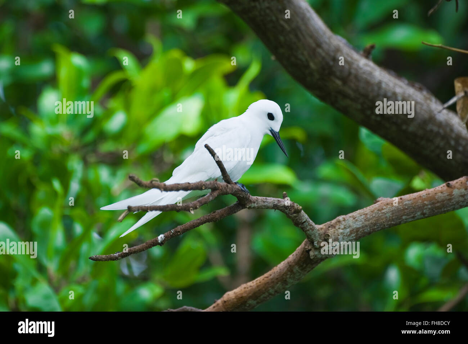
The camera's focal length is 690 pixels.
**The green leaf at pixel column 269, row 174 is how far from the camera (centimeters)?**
The green leaf at pixel column 269, row 174 sits about 137.5 centimeters away.

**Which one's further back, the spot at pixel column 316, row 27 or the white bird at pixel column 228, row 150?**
Farther: the spot at pixel column 316, row 27

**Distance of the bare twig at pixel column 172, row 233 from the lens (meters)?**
It's about 0.778 meters away.

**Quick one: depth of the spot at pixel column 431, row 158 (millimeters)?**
Depth: 1320 millimeters.

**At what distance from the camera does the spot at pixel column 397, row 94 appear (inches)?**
About 50.8 inches.

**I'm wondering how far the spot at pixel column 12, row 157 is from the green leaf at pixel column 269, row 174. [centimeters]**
That's roughly 57.9 centimeters.

